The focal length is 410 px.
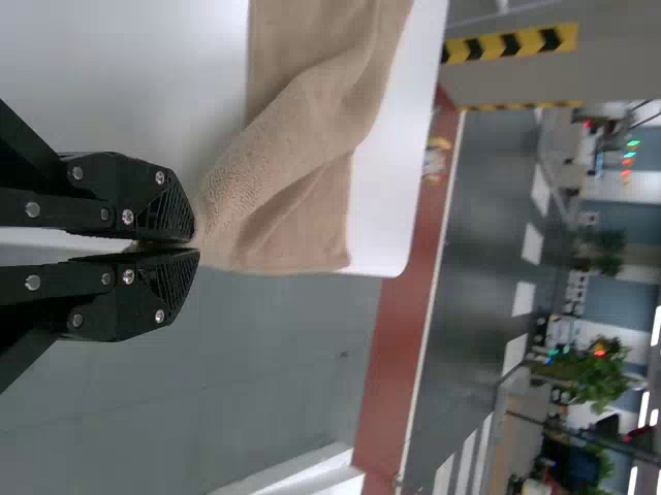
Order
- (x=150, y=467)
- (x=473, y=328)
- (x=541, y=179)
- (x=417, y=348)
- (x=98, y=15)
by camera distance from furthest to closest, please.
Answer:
(x=541, y=179), (x=473, y=328), (x=417, y=348), (x=150, y=467), (x=98, y=15)

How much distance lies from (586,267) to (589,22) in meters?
12.233

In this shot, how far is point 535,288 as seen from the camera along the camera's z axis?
25.261 feet

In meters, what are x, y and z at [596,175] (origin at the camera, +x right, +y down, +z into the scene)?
(6.887, -1.836, 10.636)

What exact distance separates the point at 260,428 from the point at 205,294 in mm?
676

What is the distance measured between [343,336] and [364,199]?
5.489 ft

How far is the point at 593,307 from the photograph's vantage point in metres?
12.339

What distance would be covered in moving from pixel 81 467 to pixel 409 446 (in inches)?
105.21

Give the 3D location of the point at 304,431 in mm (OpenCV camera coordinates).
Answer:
(-145, 874, 1891)

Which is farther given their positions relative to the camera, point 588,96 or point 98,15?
point 588,96

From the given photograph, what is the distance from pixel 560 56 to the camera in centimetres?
210.4

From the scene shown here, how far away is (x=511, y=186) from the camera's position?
16.137ft

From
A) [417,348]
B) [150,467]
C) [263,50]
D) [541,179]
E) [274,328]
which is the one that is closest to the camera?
[263,50]

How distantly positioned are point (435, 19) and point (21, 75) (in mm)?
544

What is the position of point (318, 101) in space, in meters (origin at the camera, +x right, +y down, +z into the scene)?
(-0.015, -0.134, 0.376)

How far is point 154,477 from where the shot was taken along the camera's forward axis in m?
1.237

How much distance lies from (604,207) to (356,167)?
13173mm

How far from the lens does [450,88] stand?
2697 millimetres

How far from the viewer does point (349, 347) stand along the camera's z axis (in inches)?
84.43

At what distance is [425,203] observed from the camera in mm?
2768

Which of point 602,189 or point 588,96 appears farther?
point 602,189

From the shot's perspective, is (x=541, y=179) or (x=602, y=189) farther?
(x=602, y=189)

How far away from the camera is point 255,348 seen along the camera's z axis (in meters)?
1.545
